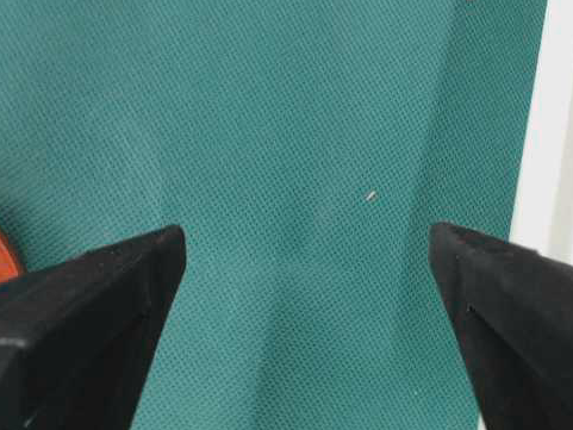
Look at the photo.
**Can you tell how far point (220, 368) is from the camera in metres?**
Its depth is about 0.218 m.

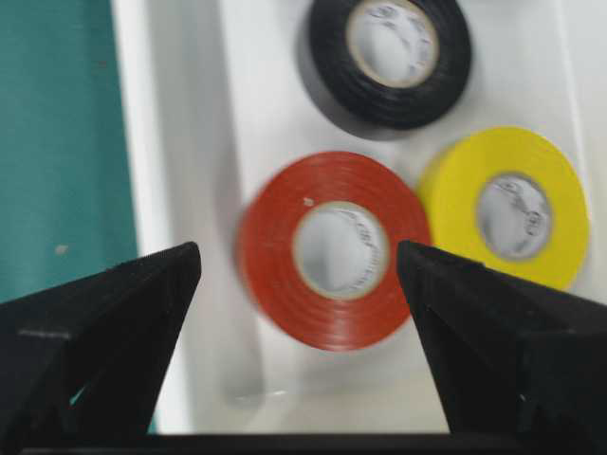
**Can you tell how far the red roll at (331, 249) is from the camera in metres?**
Its depth is about 0.243 m.

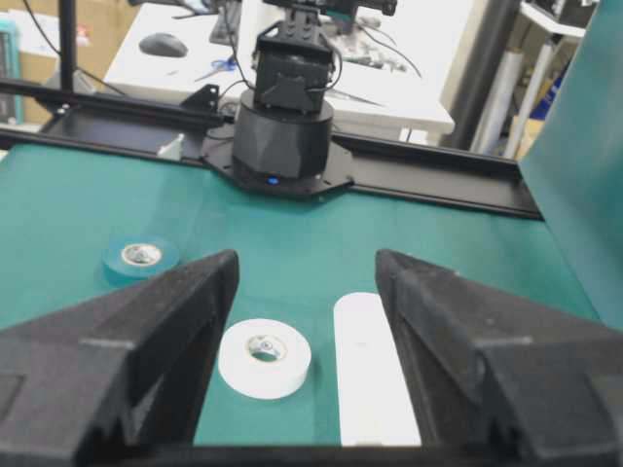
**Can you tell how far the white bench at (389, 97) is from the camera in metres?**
Its depth is about 1.336 m.

